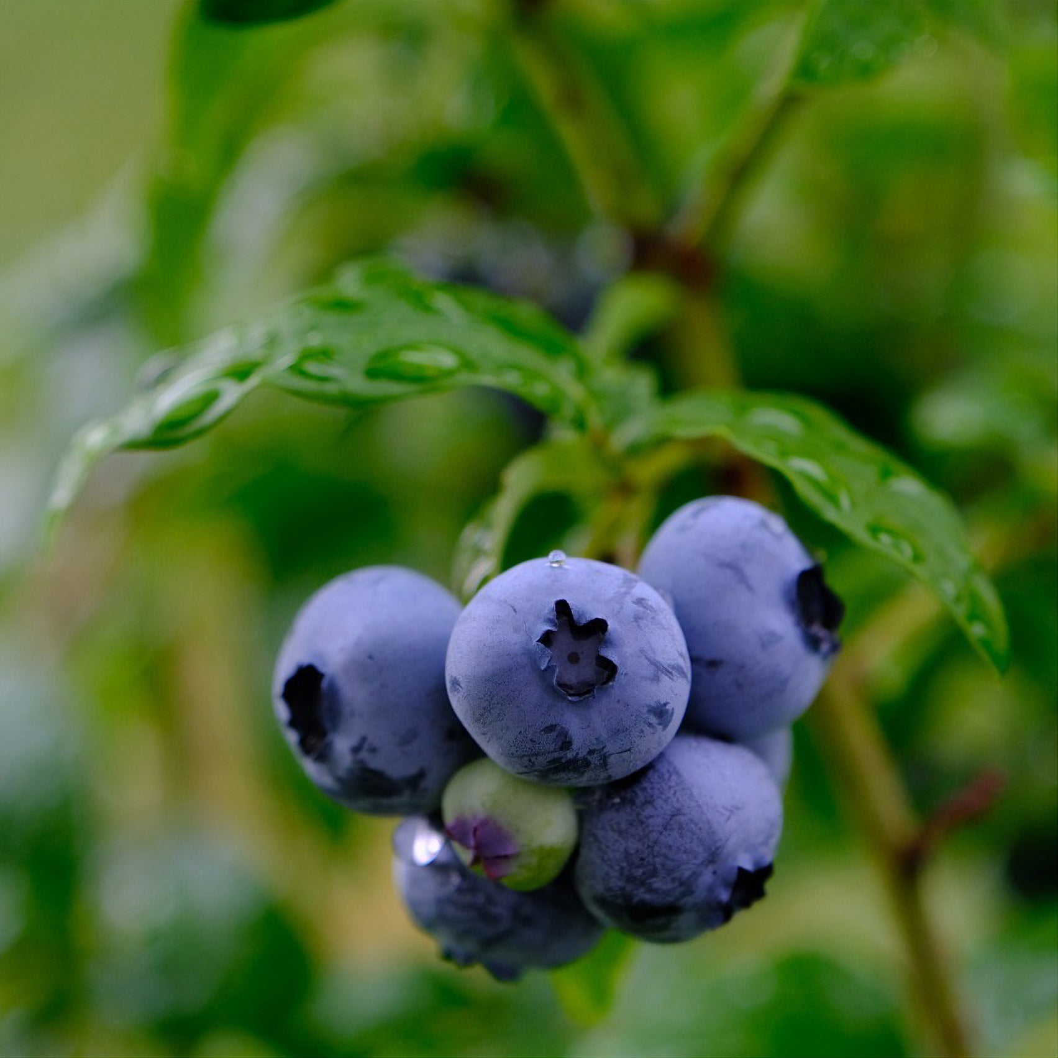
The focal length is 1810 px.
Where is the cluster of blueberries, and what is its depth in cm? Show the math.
Pixel: (570, 734)
Opposite edges: (320, 784), (823, 674)
Apparent span = √((823 - 320)² + (784 - 674)²) = 515 px
Actual span ≈ 3.4 cm
Distance = focal length · actual span / apparent span = 1810 · 3.4 / 515 = 11.9 cm
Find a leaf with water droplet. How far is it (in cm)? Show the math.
Pixel: (350, 360)
Opposite edges: (75, 440), (570, 334)
Apparent span = √((570 - 75)² + (440 - 334)²) = 506 px
Actual span ≈ 3.5 cm
Distance = focal length · actual span / apparent span = 1810 · 3.5 / 506 = 12.5 cm
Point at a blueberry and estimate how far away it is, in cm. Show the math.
Pixel: (568, 671)
Opposite edges: (452, 639), (684, 702)
Apparent span = √((684 - 452)² + (702 - 639)²) = 240 px
Actual span ≈ 1.5 cm
Distance = focal length · actual span / apparent span = 1810 · 1.5 / 240 = 11.3 cm
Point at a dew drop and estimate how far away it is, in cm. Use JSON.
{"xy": [415, 363], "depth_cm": 12.4}
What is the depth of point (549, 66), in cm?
16.8
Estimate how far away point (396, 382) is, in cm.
12.3
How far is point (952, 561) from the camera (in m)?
0.128
